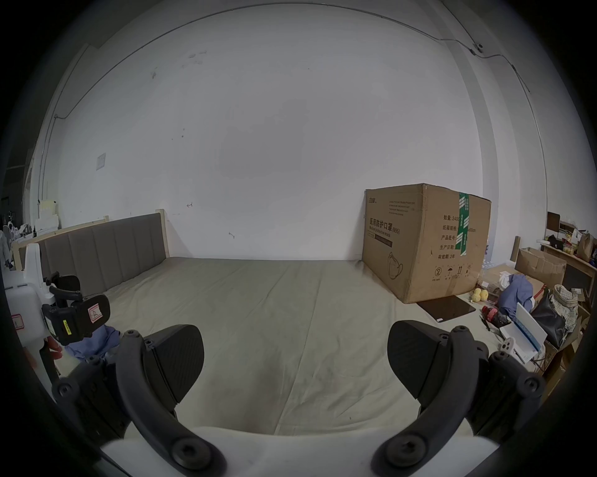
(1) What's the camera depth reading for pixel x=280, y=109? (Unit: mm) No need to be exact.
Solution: approx. 980 millimetres
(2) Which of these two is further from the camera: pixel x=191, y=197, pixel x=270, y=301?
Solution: pixel x=191, y=197
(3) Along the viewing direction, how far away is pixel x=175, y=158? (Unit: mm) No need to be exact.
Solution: approx. 1039 millimetres
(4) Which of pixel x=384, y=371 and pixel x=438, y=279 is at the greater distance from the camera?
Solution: pixel x=438, y=279
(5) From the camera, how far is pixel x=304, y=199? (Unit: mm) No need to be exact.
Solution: approx. 1123 millimetres
